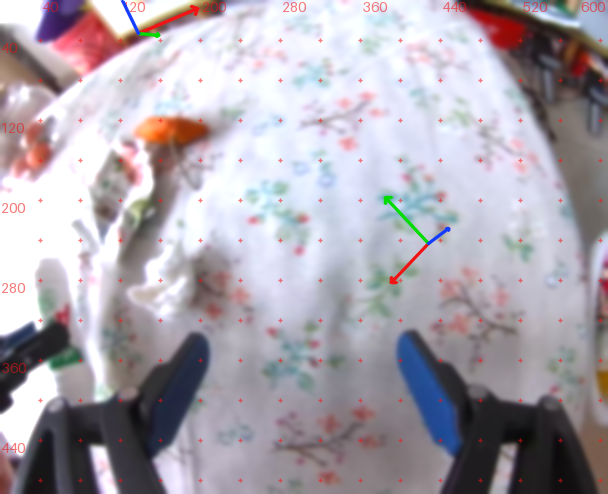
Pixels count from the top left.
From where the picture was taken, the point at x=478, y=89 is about 14.2 centimeters away.
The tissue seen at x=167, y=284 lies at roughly 14.1 centimeters from the camera.
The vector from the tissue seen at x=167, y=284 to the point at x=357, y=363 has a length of 12.0 centimeters.
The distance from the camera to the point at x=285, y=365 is 13.0 centimeters.
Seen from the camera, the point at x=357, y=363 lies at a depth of 12.4 centimeters.
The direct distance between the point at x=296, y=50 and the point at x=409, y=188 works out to 16.7 centimeters.
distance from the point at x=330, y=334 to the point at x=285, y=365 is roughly 3.0 centimeters
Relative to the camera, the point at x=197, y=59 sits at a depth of 20.5 centimeters.
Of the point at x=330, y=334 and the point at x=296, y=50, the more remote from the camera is the point at x=296, y=50.
